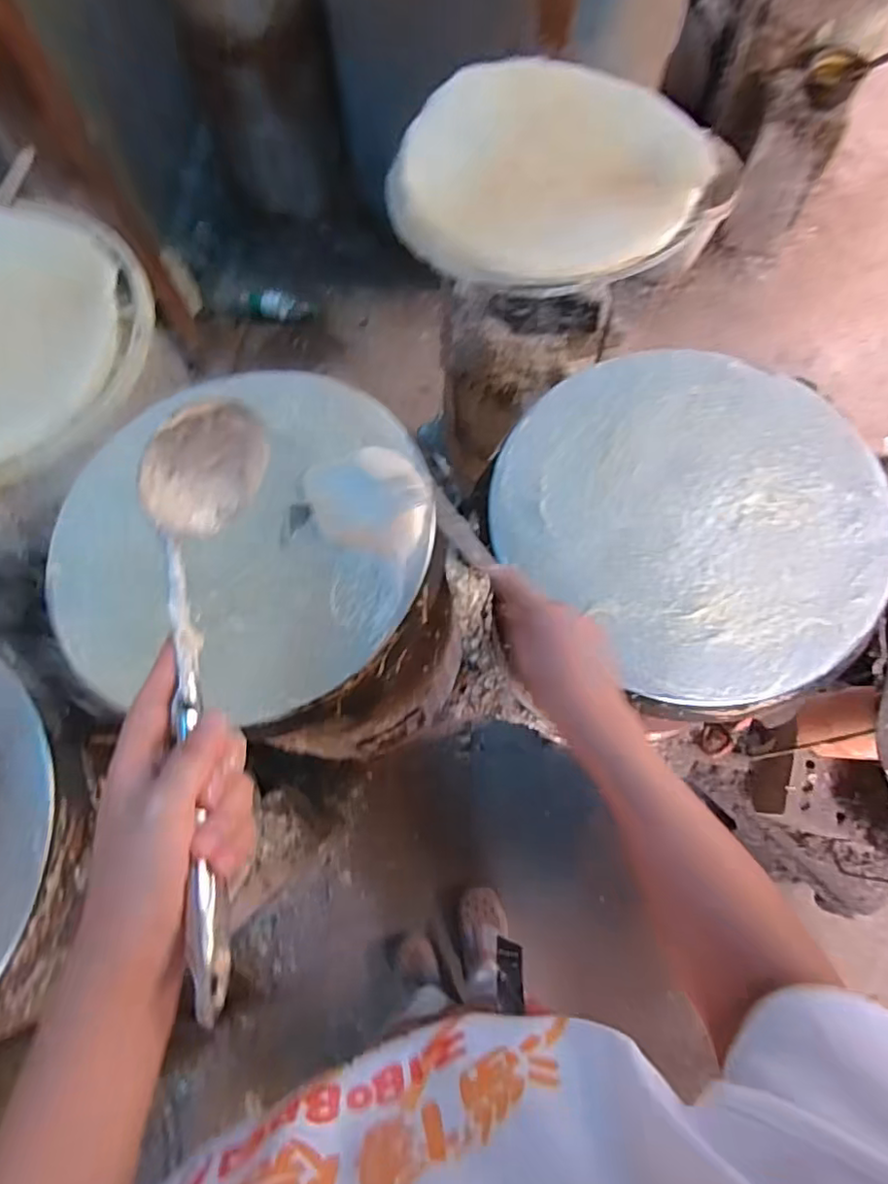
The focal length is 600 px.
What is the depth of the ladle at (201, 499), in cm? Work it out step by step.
Endpoints: (205, 401), (201, 1026)
Physical size ≈ 36.1 cm
Size in pixels = sqrt((205 - 201)^2 + (1026 - 401)^2) = 625 px
Distance from the camera = focal length * physical size / size in pixels = 600 * 36.1 / 625 = 34.7 cm
